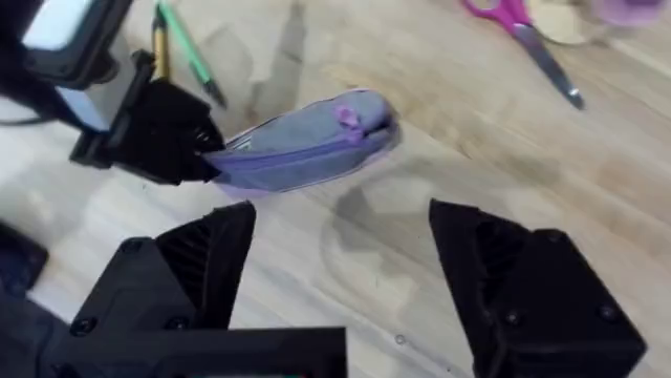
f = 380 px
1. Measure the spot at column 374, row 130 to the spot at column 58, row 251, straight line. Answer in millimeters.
Approx. 449 millimeters
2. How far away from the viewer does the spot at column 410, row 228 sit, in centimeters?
Approx. 45.2 centimeters
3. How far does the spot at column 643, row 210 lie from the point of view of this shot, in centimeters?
Approx. 42.4 centimeters
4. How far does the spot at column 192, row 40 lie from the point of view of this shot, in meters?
Approx. 0.473 meters
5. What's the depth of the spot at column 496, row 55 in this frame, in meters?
Approx. 0.435 meters
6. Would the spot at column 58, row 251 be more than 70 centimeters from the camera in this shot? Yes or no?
No
